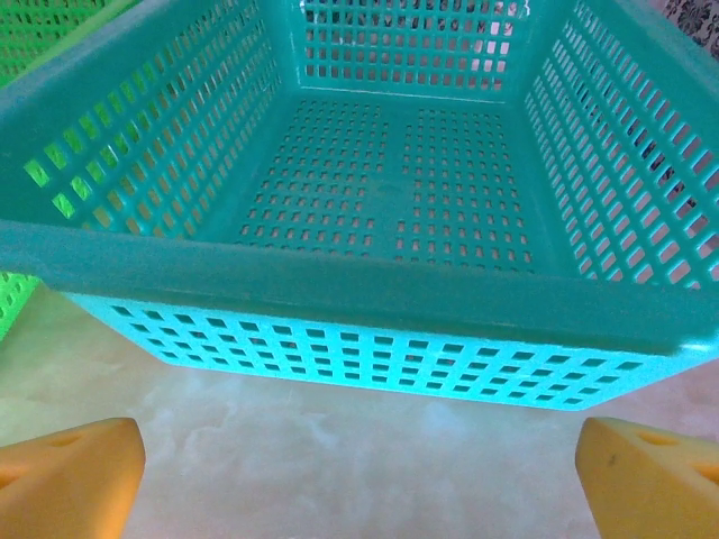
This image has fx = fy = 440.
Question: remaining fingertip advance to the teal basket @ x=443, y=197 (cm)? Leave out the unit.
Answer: 20.9

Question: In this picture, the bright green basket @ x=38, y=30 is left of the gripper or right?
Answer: left

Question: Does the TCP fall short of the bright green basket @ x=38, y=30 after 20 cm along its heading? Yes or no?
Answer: Yes.

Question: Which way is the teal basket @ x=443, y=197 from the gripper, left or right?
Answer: right

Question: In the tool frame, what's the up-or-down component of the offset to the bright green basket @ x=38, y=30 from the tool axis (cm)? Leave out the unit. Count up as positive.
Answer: 9.5

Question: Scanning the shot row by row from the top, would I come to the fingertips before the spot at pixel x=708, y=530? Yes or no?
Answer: Yes.

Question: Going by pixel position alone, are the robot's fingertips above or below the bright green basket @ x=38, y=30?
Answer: Below.

